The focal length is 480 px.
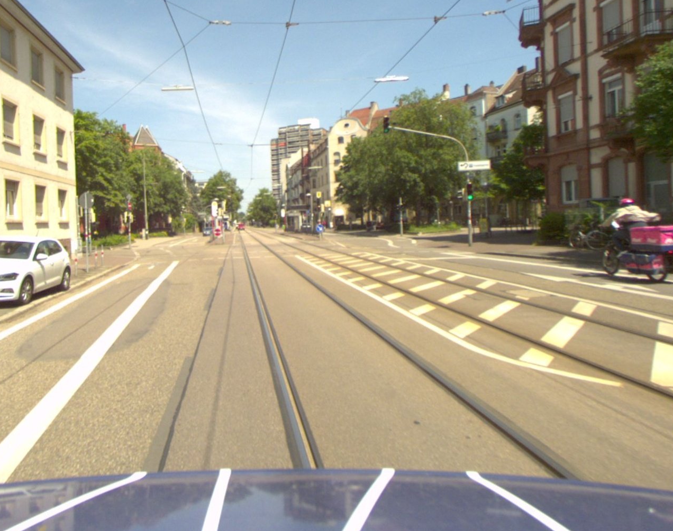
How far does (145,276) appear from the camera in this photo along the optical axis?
15.8 metres

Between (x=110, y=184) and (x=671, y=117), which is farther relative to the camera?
(x=110, y=184)

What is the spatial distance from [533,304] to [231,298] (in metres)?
5.65

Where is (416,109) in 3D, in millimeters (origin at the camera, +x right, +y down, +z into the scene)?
(6742, -14474, 46433)

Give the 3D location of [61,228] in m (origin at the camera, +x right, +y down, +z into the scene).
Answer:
(-13.24, -1.68, 20.75)

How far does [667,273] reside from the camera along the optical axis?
1063 centimetres

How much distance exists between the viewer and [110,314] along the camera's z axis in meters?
8.65

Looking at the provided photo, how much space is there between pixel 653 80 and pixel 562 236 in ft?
31.5

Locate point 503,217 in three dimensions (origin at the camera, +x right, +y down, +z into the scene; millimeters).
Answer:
(19239, -6066, 65361)

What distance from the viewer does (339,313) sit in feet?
28.1

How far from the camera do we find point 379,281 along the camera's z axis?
1277 cm

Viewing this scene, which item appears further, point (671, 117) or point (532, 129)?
point (532, 129)

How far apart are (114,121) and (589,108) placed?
5553 cm

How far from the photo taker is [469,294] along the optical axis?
1043 cm

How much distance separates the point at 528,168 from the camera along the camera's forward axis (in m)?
36.7

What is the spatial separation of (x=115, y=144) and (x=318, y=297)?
48616mm

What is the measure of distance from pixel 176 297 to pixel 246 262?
8.19 metres

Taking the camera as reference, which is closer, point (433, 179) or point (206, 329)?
point (206, 329)

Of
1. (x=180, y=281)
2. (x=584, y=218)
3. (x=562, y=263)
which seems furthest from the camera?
(x=584, y=218)

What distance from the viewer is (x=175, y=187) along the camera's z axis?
6912 cm

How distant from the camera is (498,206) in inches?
2862

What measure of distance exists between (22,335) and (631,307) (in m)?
9.80

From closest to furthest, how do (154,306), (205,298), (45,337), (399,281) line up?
(45,337)
(154,306)
(205,298)
(399,281)
